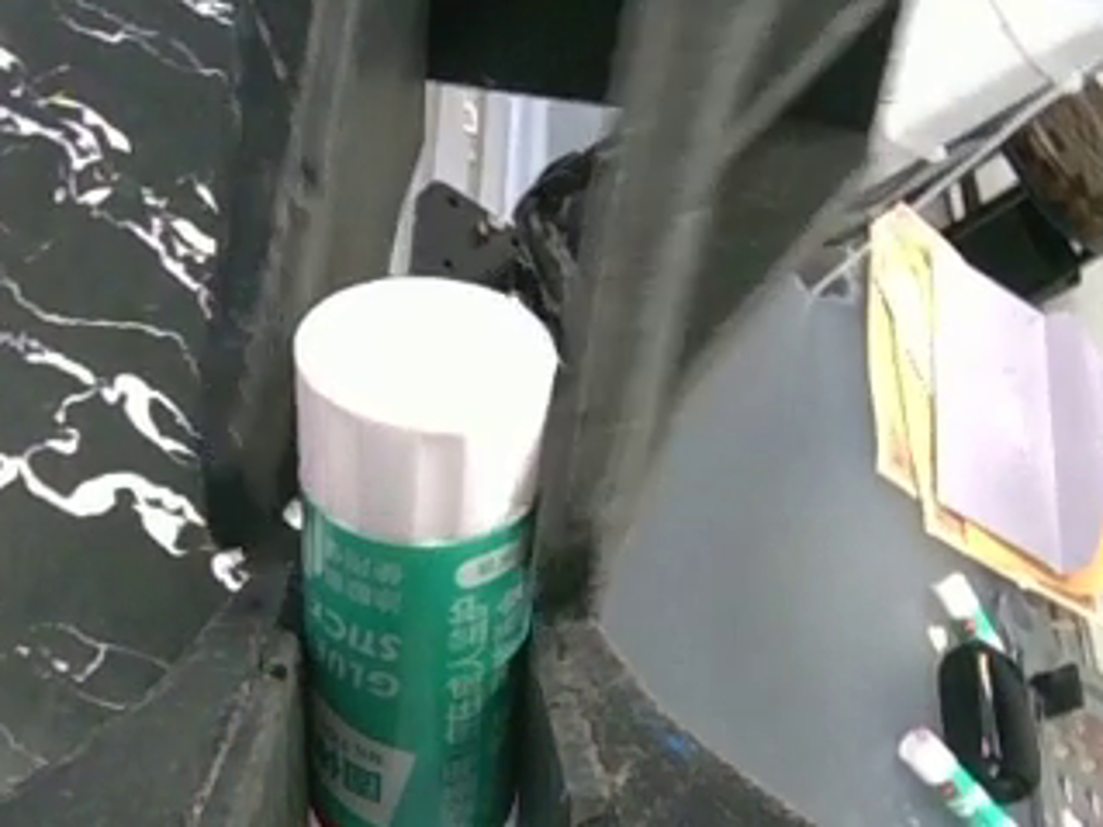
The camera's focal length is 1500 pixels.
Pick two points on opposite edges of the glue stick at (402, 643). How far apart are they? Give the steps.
Physical size ≈ 1.8 cm
Edge pixels: (306, 643), (523, 643)
Size in the image = 523 - 306 = 217 px
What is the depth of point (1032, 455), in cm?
99.3
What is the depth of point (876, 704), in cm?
78.0
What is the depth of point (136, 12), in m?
0.64
